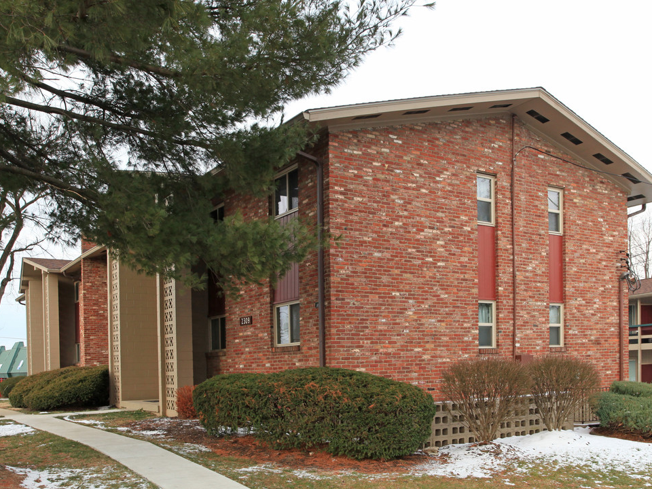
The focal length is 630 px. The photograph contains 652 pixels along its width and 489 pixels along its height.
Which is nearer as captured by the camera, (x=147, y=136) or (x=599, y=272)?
(x=147, y=136)

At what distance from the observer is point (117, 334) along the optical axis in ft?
65.5

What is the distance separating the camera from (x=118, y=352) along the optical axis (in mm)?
20050

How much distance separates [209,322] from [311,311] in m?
6.34

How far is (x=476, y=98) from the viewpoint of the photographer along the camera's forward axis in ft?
45.6

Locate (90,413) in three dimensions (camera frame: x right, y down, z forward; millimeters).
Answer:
(-6747, 4862, 18368)

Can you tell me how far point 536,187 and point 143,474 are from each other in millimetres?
11279

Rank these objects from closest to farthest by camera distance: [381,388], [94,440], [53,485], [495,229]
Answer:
[53,485]
[381,388]
[94,440]
[495,229]

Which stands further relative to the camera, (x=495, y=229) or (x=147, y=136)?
(x=495, y=229)

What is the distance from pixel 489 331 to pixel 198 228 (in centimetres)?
799

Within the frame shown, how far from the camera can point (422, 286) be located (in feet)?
44.7

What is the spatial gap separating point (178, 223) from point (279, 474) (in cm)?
394

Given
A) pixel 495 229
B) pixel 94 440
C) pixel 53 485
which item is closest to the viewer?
pixel 53 485

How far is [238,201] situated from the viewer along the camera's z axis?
55.8 feet

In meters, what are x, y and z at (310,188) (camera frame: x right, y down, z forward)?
(-0.32, -1.19, 13.48)

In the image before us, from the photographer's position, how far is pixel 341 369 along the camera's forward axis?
1116 cm

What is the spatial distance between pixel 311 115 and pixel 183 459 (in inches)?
257

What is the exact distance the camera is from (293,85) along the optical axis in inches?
417

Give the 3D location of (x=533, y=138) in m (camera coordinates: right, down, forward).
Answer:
(5.24, -2.67, 15.89)

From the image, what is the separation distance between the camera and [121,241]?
968cm

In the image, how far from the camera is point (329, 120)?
12612mm

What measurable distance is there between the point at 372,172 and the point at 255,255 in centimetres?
489

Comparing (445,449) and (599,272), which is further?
(599,272)
